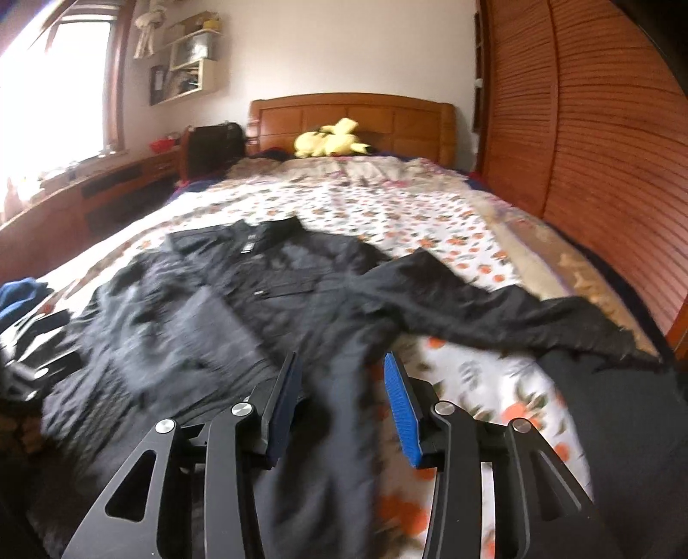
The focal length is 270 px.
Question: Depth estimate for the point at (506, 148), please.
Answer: 985 mm

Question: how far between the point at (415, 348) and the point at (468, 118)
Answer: 1981 mm

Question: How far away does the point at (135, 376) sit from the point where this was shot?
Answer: 187 mm

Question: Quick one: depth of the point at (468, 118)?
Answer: 1484 mm

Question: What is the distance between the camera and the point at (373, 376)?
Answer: 221 mm

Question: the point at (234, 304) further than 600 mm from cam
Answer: no

